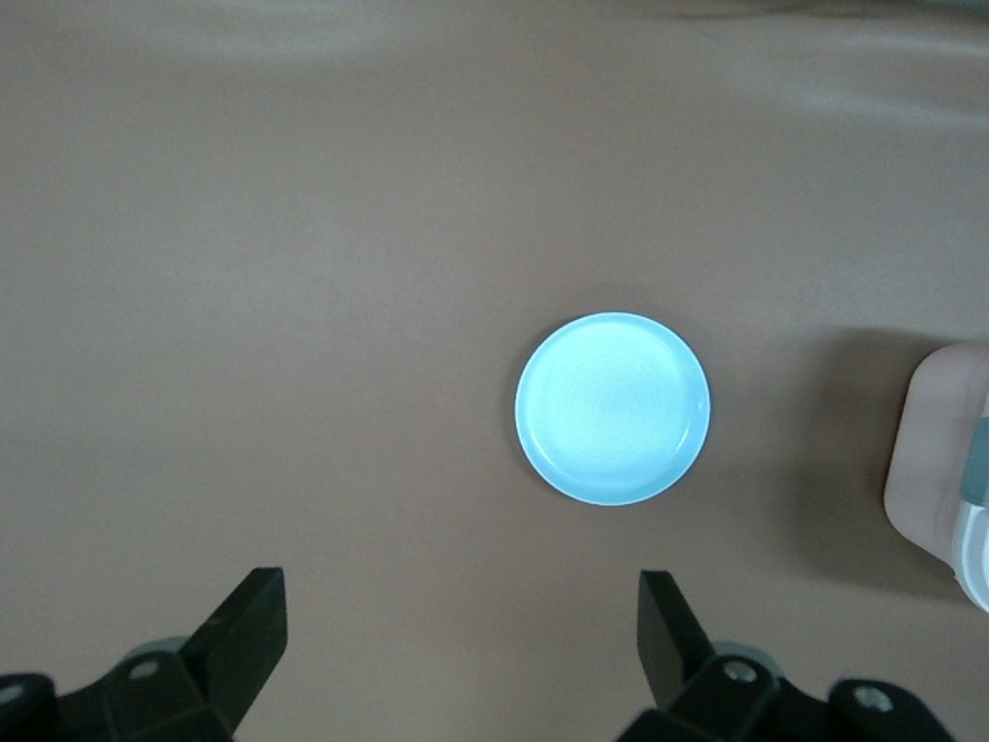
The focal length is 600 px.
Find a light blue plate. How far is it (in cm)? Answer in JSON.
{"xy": [612, 402], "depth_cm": 58.6}
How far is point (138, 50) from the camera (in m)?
0.57
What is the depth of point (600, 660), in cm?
60.8
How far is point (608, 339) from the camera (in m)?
0.58
